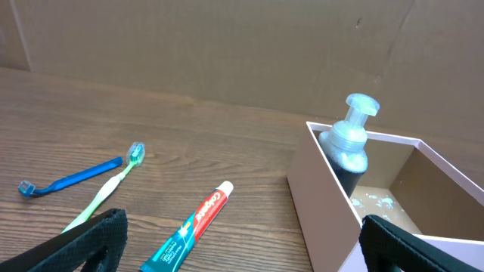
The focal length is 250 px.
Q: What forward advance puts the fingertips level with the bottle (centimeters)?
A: 17.7
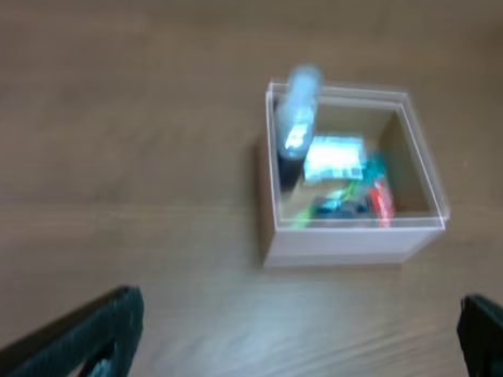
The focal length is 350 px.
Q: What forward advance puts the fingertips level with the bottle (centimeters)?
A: 29.3
